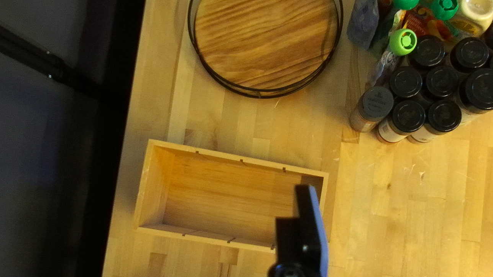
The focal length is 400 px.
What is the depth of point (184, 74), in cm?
67.0
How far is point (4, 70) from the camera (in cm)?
60.5
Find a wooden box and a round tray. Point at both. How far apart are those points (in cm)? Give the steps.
Wooden box: pixel (216, 194), depth ≈ 63.9 cm
Round tray: pixel (264, 12), depth ≈ 64.2 cm
Offset in the image plane ≈ 30.1 cm
Depth offset = 64.2 - 63.9 = 0.3 cm
Straight-line distance = sqrt(offset in the image plane^2 + depth offset^2) = sqrt(30.1^2 + 0.3^2) = 30.1 cm
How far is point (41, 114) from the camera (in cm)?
69.3
